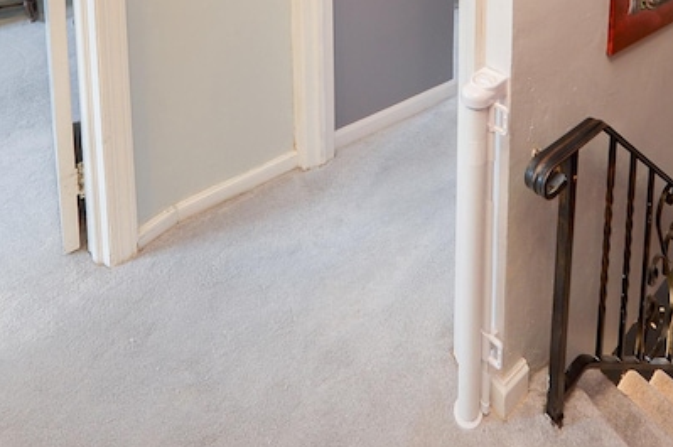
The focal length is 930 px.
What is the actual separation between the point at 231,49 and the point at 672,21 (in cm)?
142

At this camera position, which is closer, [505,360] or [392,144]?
[505,360]

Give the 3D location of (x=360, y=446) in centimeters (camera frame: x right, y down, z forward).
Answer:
(5, 49, 207)

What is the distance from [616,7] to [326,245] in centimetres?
120

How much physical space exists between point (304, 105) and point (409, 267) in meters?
0.93

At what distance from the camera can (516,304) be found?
2145 millimetres

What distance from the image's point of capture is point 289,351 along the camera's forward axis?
2.42 meters

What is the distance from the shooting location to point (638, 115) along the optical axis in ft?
8.32

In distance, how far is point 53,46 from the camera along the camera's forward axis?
2681 mm

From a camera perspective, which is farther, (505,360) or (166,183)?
(166,183)

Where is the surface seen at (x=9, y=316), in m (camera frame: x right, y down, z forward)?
(-0.91, 0.26, 2.61)

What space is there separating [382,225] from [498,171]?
1.14 metres

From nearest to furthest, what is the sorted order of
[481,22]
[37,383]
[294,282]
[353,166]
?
[481,22], [37,383], [294,282], [353,166]

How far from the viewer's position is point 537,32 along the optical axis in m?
1.93

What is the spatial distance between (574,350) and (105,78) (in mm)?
1514

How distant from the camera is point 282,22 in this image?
3.33m

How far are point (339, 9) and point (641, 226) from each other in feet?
4.67

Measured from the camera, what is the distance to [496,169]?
6.52ft

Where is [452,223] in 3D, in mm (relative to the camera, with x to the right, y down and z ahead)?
(389, 0, 3088)

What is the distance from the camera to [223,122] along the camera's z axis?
10.5ft

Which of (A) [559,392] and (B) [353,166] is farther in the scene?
(B) [353,166]

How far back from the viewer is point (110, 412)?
2197 mm

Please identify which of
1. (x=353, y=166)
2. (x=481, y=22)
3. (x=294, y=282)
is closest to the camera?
(x=481, y=22)
